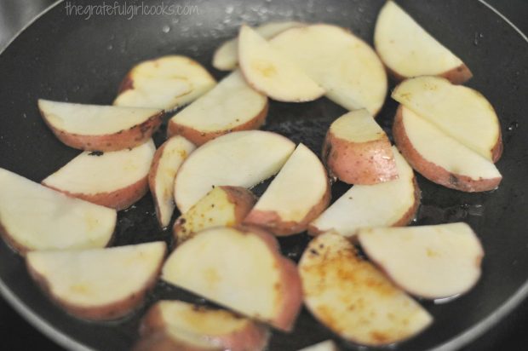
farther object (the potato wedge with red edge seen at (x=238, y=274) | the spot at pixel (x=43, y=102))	the spot at pixel (x=43, y=102)
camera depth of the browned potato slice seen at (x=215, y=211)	0.363 m
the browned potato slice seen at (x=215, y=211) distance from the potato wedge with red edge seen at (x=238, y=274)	0.034 m
